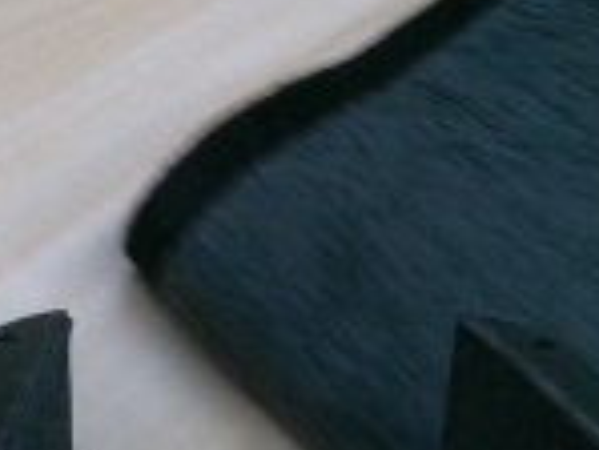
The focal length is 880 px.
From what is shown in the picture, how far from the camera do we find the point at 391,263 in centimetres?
15.3

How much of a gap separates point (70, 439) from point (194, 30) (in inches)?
3.92

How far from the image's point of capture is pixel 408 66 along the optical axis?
0.18 metres

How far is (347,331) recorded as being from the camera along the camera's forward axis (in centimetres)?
14.4

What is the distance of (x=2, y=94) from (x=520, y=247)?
10.1 centimetres

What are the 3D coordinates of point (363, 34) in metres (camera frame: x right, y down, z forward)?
(0.013, -0.040, 0.194)

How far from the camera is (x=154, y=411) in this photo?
133mm

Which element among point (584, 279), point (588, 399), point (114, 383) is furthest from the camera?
point (584, 279)

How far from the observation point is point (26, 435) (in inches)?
3.10

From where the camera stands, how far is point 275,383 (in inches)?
5.39

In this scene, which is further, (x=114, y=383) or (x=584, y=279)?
(x=584, y=279)

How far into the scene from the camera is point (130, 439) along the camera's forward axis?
13.0 centimetres

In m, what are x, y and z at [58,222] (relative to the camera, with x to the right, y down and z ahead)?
(-0.043, 0.000, 0.151)

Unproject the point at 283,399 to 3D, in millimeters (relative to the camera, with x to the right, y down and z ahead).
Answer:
(-3, 28, 136)

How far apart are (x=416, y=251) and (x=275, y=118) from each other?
0.122 ft

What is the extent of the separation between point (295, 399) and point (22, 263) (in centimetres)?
5.2

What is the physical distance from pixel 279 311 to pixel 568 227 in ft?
0.19

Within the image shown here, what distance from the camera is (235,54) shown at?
0.18m

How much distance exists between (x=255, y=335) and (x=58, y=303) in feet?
0.11

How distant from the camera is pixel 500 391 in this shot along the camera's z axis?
87 millimetres

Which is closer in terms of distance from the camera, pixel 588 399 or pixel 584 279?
pixel 588 399

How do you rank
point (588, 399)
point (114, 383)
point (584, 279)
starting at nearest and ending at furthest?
point (588, 399)
point (114, 383)
point (584, 279)
